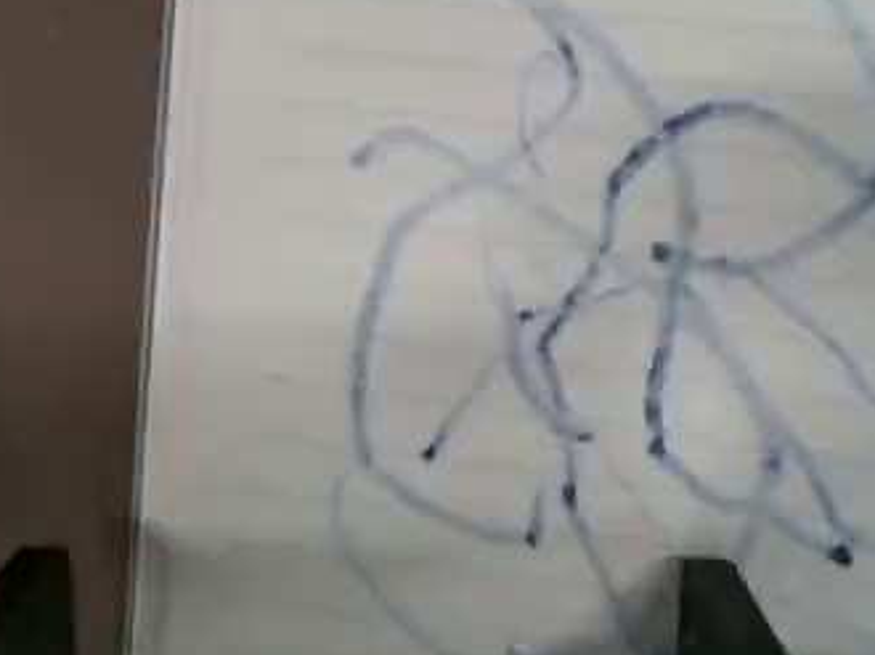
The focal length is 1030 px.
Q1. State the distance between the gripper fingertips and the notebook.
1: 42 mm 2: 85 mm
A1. 2

